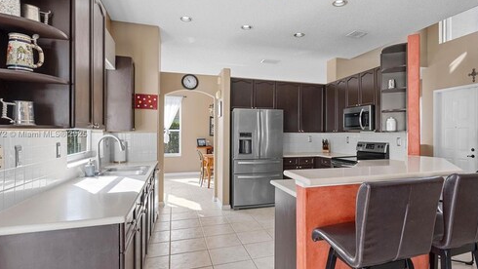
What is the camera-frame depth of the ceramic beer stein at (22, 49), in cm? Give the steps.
Opposite edges: (25, 34), (25, 70)
Actual size across the line of sight ≈ 18.0 cm
Size in pixels = 70 − 34 = 36 px
Focal length ≈ 290 px
Distance from the camera = focal length × actual size ÷ size in pixels = 290 × 18.0 ÷ 36 = 145.0 cm
